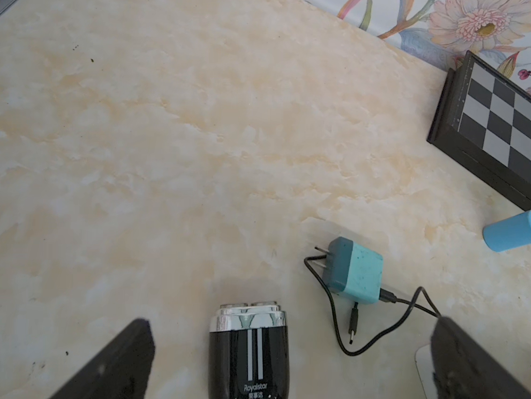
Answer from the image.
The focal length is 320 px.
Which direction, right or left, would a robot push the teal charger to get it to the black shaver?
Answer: left
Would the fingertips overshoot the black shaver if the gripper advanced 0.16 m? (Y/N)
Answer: Y
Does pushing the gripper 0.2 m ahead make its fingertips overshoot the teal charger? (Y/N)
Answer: Y
